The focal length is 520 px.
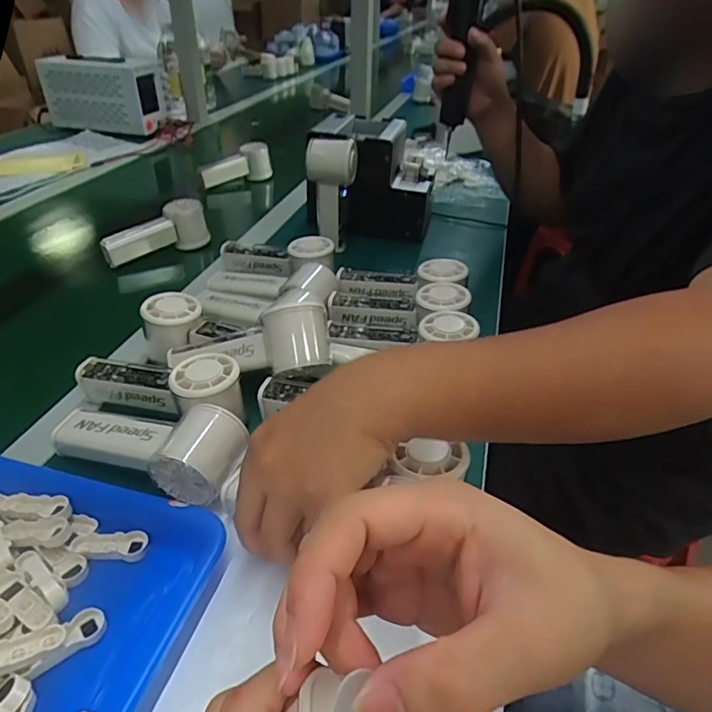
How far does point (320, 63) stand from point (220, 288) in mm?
2308

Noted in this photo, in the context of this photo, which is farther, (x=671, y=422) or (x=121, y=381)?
(x=121, y=381)

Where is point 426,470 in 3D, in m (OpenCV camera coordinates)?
(0.048, 0.078, 0.356)

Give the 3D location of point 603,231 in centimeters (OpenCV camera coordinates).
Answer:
(30.2, -15.2, 63.8)

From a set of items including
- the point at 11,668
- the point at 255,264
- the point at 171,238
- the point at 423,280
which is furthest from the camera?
the point at 171,238

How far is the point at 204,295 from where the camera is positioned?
0.60 metres

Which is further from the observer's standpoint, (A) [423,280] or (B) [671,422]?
(A) [423,280]

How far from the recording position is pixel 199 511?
362 millimetres

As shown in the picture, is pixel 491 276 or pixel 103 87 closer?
pixel 491 276

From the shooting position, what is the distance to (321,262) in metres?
0.61

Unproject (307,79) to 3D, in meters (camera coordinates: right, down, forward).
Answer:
(-0.222, -1.269, 2.393)

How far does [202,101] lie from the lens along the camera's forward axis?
136.4 cm

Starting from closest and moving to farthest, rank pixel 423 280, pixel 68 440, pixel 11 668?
pixel 11 668, pixel 68 440, pixel 423 280

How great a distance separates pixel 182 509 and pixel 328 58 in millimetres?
2612

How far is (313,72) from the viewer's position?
2407 millimetres

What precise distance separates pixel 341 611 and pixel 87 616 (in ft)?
0.76

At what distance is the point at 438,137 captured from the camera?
1160 mm

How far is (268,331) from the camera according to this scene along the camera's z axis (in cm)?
46.7

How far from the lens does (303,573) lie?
155mm

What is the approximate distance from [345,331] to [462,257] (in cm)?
32.9

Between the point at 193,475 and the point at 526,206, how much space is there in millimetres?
689

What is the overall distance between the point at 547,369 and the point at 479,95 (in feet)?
1.72

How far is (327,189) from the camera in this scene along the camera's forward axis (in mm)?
711
